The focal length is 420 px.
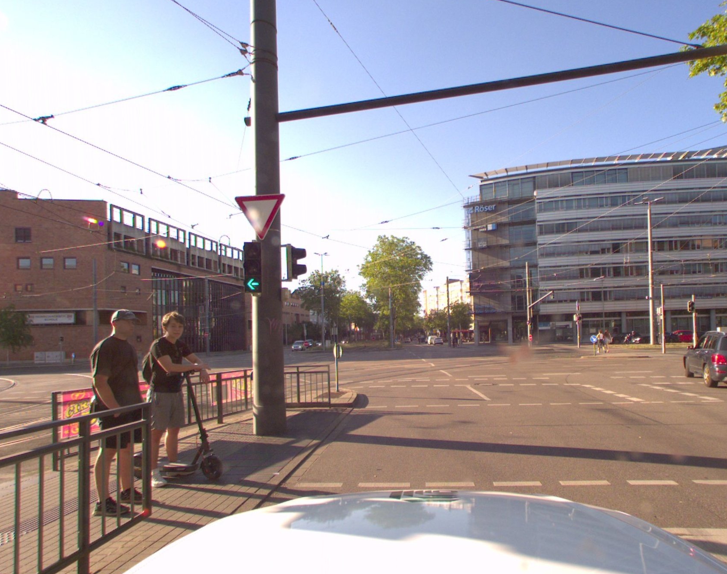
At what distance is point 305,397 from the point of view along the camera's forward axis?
10.6 m

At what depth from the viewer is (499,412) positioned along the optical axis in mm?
7884

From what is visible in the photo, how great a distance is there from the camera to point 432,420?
7.49 meters

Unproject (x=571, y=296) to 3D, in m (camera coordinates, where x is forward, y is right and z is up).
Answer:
(55.27, 29.40, -1.18)

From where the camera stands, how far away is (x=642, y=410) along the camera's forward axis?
24.5 ft

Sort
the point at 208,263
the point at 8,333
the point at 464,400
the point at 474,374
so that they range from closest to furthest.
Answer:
the point at 464,400
the point at 474,374
the point at 8,333
the point at 208,263

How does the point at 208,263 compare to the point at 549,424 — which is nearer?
the point at 549,424

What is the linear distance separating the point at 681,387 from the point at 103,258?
209 ft

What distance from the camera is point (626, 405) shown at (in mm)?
8156

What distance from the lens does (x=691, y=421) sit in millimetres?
6478

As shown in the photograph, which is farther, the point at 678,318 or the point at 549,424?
the point at 678,318

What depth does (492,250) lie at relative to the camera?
61.9 m

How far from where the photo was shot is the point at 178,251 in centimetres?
7195

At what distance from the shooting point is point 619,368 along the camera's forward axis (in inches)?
648

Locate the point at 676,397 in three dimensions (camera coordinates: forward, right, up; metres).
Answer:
(8.97, 7.61, -2.60)

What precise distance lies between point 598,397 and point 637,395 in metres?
1.01

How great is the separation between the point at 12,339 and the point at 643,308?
7630 cm

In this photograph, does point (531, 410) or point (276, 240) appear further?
point (531, 410)

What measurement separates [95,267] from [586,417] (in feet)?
208

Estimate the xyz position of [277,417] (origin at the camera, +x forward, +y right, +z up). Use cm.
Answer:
(698, -137, -214)

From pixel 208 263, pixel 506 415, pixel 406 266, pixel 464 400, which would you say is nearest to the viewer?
pixel 506 415

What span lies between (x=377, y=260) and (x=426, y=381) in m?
52.7

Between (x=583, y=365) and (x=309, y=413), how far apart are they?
15095 millimetres
